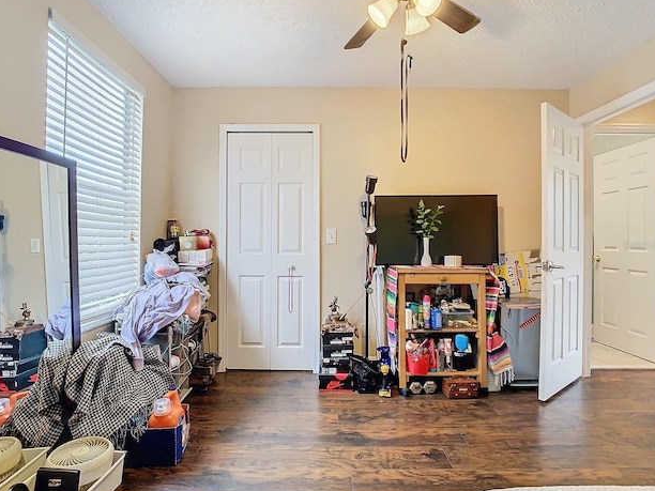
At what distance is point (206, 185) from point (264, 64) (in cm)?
113

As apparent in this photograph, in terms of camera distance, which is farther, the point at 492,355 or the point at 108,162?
the point at 492,355

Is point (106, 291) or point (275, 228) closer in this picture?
point (106, 291)

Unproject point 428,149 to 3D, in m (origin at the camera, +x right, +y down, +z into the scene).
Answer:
(0.88, -0.84, 3.44)

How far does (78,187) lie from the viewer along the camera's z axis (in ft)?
7.06

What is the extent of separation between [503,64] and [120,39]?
106 inches

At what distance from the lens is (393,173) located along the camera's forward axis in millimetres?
3423

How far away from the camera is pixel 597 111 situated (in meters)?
3.09

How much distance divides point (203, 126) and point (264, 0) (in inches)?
58.8

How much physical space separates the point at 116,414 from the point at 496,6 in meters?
2.93

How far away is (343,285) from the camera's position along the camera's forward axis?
135 inches

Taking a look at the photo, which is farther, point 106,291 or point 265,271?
point 265,271

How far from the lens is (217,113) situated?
3.41 m

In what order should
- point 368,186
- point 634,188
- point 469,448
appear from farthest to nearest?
1. point 634,188
2. point 368,186
3. point 469,448

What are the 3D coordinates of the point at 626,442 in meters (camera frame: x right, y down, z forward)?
(1.67, 1.10, 2.22)

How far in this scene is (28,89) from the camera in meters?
1.76

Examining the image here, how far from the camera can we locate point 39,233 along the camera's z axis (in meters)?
1.76

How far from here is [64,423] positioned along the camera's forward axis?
185 cm

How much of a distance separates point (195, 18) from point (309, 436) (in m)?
2.54

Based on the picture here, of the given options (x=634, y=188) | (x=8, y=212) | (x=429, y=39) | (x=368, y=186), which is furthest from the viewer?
(x=634, y=188)

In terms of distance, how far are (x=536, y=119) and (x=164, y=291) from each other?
11.0 feet

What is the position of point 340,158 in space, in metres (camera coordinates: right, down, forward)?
(0.12, -0.75, 3.41)

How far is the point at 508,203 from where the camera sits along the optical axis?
11.4 ft
